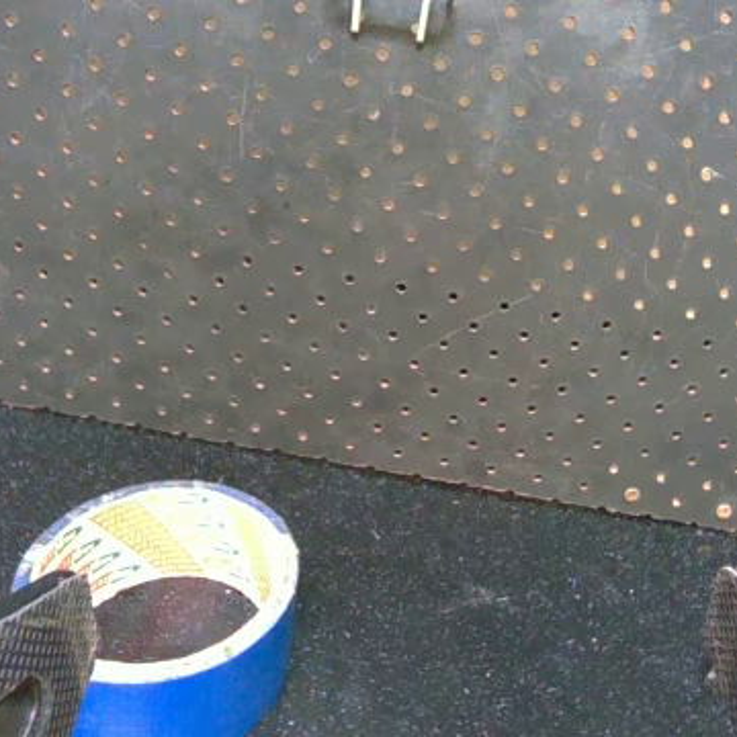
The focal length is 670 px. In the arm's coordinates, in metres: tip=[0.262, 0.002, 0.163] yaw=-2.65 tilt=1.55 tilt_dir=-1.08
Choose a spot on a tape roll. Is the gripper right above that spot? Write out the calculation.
Tape roll: at (162, 594)
Spot straight below the gripper: below the image
Offset right in the image ≈ -0.077 m
Offset up in the image ≈ 0.115 m
Image right, in the arm's axes = (cos(yaw), sin(yaw)) = (cos(-2.65), sin(-2.65)) = (-0.882, -0.472)
Image up, in the arm's axes = (-sin(yaw), cos(yaw)) = (0.472, -0.882)
Move = offset right × image right + offset up × image up = -0.077 × (-0.882, -0.472) + 0.115 × (0.472, -0.882) = (0.122, -0.065) m
New position = tip + move = (0.262, 0.002) + (0.122, -0.065) = (0.384, -0.063) m
Distance to move = √(0.122² + (-0.065)²) = 0.138 m
Lined up (within 0.02 m)? 0.138 ≥ 0.02, so no
